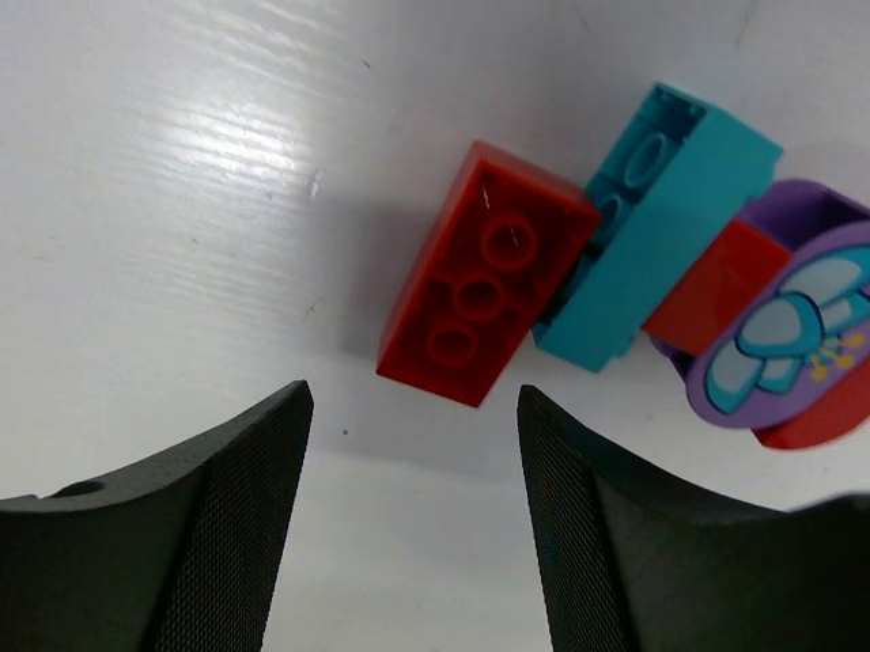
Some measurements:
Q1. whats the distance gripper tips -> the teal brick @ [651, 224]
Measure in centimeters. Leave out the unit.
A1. 7.5

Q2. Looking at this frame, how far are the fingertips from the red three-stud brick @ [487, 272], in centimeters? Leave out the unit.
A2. 4.3

